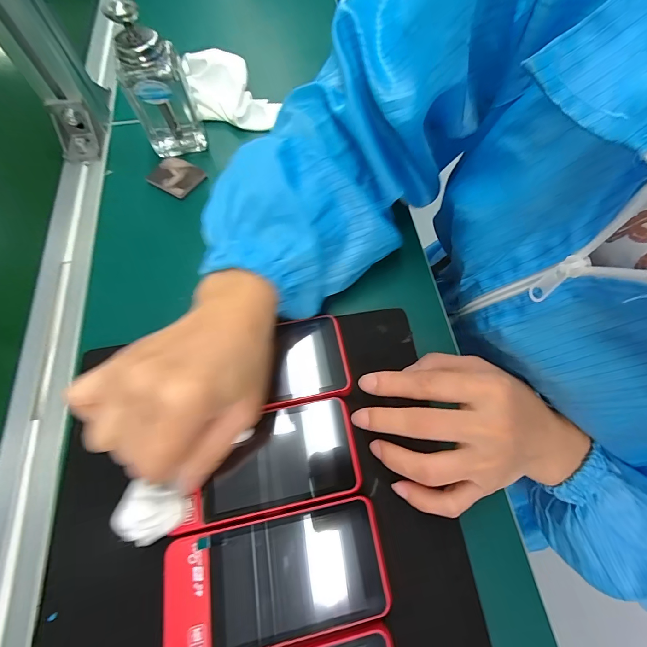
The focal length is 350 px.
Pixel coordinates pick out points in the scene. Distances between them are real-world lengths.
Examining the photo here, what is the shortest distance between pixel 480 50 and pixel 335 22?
0.095 metres

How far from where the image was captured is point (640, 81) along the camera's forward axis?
129 mm

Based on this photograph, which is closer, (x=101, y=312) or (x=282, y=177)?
(x=282, y=177)

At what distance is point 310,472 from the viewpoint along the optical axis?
468 mm

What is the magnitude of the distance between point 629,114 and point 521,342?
127 mm

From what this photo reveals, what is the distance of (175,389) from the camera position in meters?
0.175

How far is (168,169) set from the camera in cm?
37.9

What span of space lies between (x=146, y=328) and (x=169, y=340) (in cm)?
22.2

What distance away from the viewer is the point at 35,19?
35.1cm

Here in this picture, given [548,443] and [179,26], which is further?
[179,26]

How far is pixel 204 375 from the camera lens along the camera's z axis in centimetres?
18.3

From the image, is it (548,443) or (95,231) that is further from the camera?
(95,231)

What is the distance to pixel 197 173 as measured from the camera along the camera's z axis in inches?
14.86

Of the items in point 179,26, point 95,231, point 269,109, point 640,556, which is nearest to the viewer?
point 640,556

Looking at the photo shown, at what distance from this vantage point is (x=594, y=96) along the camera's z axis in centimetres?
14.0

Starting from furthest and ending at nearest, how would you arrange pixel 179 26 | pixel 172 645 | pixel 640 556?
1. pixel 179 26
2. pixel 640 556
3. pixel 172 645

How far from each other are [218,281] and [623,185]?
21.9 centimetres

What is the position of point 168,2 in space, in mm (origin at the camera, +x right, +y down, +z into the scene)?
(-249, -526, 626)

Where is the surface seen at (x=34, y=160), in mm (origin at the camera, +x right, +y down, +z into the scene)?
(-1162, -659, 1588)

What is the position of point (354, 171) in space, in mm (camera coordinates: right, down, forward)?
(25, -115, 272)

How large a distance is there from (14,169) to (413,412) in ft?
6.496

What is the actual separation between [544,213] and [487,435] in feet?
0.430

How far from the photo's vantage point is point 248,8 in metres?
0.723
